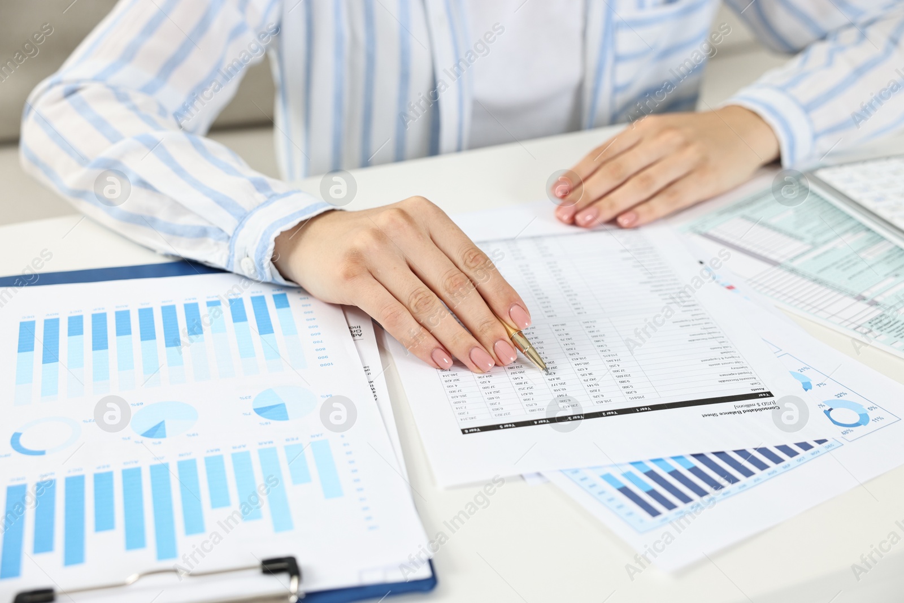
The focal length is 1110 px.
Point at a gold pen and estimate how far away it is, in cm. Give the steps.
Position in the image: (524, 346)
Endpoints: (500, 318), (549, 373)
Apparent size = √((549 - 500)² + (373 - 318)²) = 74 px
Physical size ≈ 3.8 cm
Distance from the camera = focal length · physical size / apparent size = 1110 · 3.8 / 74 = 57.0 cm
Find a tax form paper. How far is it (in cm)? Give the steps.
Position in the image: (604, 358)
Endpoints: (398, 369), (770, 354)
Apparent size = √((770 - 398)² + (369 - 354)²) = 372 px
Physical size ≈ 19.2 cm
Distance from the camera = focal length · physical size / apparent size = 1110 · 19.2 / 372 = 57.3 cm
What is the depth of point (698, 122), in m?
0.778
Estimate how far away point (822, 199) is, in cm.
73.9
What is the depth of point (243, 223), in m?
0.638
